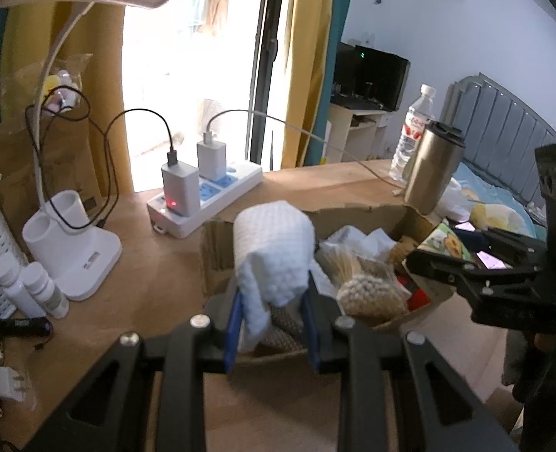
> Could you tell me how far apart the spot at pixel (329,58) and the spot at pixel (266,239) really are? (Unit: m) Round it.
1.07 m
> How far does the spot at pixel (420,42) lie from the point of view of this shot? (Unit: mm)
1229 mm
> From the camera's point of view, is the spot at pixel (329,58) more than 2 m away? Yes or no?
No
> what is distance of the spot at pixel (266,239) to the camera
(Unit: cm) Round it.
11 cm
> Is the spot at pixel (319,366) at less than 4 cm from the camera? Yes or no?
No
